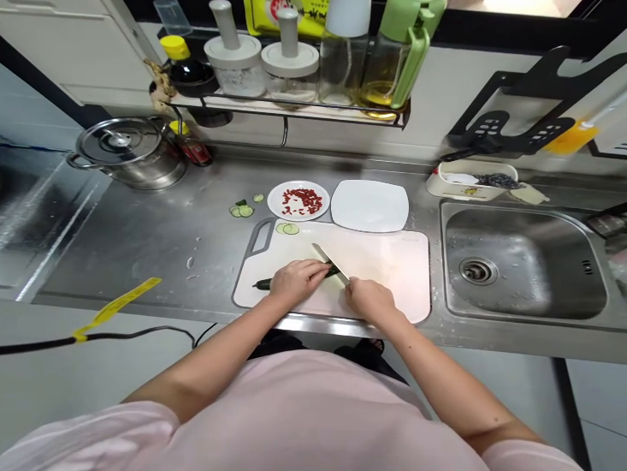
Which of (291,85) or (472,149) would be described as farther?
(472,149)

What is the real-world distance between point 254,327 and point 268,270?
171 mm

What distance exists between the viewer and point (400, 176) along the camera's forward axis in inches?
26.67

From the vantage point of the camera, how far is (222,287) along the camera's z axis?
56.5 centimetres

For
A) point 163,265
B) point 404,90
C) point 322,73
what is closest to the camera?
point 404,90

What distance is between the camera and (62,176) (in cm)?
69.1

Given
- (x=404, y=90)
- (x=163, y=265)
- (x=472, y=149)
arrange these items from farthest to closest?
(x=163, y=265) → (x=472, y=149) → (x=404, y=90)

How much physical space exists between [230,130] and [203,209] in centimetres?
25.5

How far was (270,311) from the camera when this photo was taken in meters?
0.447

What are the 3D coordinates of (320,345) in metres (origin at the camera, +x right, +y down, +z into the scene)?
(0.029, 0.575, 1.080)

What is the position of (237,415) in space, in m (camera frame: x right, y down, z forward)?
(-0.063, 0.196, 0.227)

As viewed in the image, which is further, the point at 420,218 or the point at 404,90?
the point at 420,218

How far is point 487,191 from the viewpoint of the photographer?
62.9 centimetres

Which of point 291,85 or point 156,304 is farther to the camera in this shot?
point 156,304

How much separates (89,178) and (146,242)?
28.8 centimetres

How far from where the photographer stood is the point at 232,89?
0.411 m

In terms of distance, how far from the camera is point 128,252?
2.021 ft

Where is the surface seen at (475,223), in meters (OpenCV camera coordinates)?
(0.464, -0.045, 0.765)

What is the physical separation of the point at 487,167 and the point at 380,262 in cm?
40.1

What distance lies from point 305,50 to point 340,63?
1.99 inches

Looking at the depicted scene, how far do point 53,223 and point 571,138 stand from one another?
1116 millimetres

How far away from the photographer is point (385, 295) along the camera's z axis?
17.41 inches

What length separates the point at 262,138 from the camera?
64.4 centimetres
